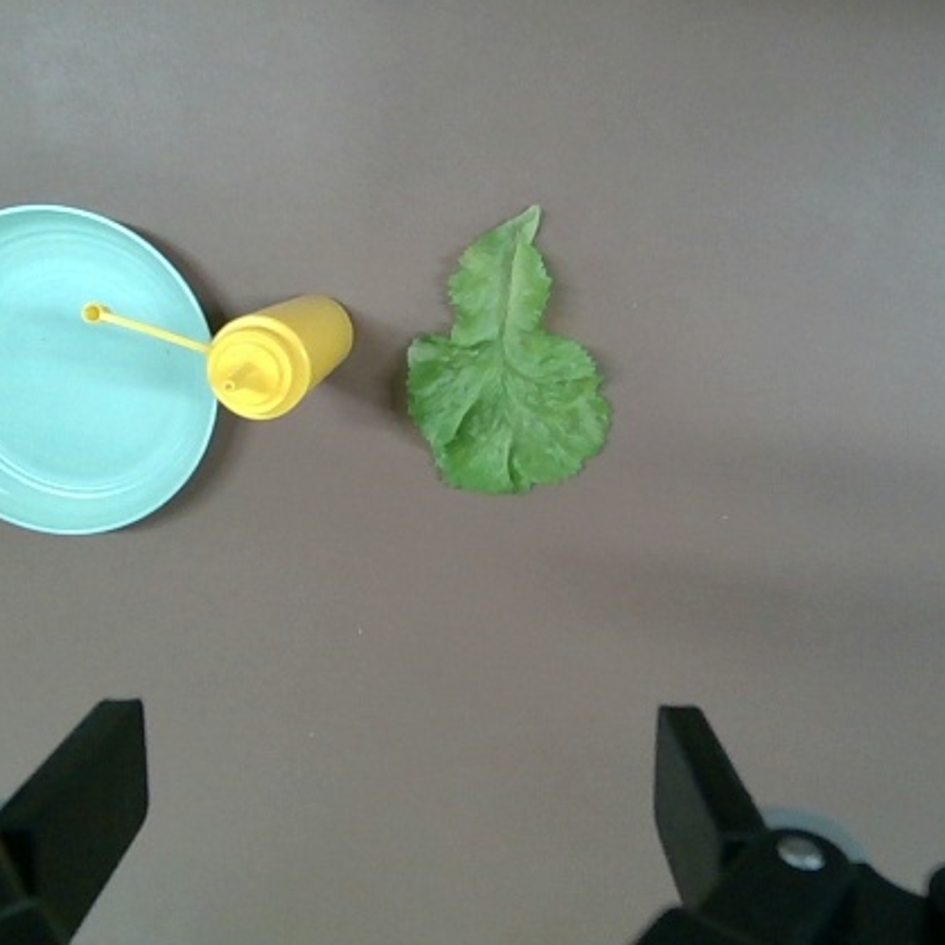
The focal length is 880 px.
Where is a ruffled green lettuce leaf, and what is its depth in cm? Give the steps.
Location: (510, 375)
Endpoints: (458, 265), (538, 483)
Apparent size = √((538 − 458)² + (483 − 265)²) = 232 px
Actual size ≈ 14.1 cm
Depth = focal length × actual size / apparent size = 880 × 14.1 / 232 = 53.5 cm
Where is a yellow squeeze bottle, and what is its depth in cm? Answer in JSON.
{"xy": [274, 355], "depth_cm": 38.4}
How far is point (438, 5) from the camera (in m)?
0.491
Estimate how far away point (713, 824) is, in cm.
11.4
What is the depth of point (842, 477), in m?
0.531
